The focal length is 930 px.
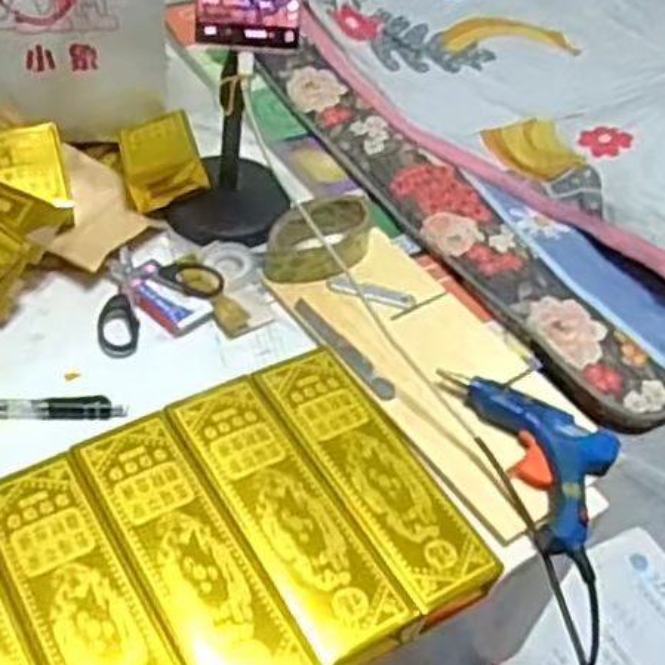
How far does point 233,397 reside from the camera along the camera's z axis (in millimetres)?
627

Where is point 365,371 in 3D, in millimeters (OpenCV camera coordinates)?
(24, 28, 698)

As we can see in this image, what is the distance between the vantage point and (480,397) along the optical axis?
2.228 ft

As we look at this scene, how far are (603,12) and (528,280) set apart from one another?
2.331 feet

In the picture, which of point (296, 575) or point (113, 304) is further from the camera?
point (113, 304)

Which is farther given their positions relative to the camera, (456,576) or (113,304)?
(113,304)

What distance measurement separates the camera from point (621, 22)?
1.670 metres

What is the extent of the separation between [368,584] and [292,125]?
1034 mm

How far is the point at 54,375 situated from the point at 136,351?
6.3 centimetres

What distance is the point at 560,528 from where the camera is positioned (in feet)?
2.013

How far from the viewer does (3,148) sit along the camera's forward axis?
0.747 meters

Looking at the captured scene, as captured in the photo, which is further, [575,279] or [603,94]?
[603,94]

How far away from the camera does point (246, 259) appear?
74.9cm

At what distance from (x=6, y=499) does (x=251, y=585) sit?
0.156 metres

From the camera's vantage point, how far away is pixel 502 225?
1319 mm

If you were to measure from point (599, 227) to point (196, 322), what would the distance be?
2.469 ft

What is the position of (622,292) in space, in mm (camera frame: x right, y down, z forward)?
(381, -54, 1251)

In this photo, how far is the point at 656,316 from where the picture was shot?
4.038 ft

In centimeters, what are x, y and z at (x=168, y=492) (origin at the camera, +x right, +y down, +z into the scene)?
(-10.1, 9.7, 57.3)

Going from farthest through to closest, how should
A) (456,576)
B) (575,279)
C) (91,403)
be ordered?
(575,279), (91,403), (456,576)

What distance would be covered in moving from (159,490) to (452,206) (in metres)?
0.850

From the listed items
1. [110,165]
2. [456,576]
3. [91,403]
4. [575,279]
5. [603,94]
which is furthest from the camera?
[603,94]

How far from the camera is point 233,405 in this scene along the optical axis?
62.3cm
